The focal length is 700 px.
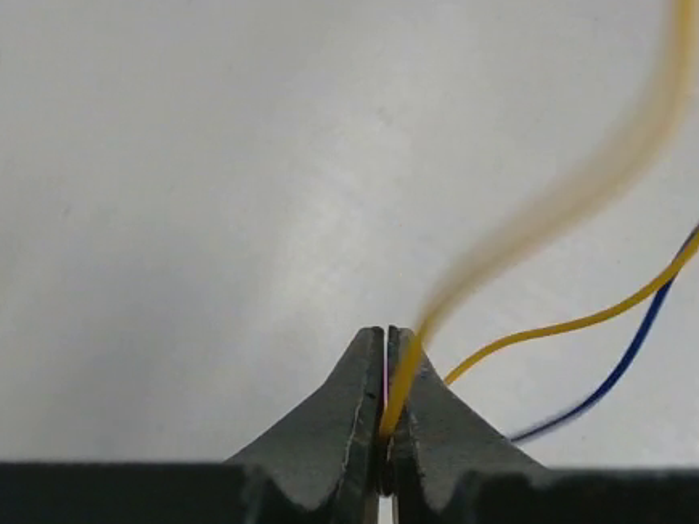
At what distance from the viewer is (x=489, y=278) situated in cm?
26.9

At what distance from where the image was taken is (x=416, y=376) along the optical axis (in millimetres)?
110

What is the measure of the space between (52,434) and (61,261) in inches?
2.31

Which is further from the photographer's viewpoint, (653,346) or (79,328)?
(653,346)

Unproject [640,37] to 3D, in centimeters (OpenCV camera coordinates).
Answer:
(12.3, -9.5, 28.5)

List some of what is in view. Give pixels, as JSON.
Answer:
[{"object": "yellow cable", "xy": [608, 164]}, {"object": "blue strand", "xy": [656, 301]}]

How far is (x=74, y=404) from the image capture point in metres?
0.24

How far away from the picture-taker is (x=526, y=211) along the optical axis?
273 mm

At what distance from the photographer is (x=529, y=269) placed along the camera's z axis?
0.27 m

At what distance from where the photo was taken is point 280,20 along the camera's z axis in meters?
0.26

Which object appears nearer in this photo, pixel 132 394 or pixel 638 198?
pixel 132 394

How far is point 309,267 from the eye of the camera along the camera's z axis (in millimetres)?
259

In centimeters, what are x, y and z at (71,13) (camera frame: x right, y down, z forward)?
(-9.7, -8.7, 25.0)

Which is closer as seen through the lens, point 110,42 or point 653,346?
point 110,42

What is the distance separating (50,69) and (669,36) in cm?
24.5

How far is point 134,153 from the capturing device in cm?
25.1

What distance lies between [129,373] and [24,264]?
0.05 meters

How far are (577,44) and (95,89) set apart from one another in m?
0.19
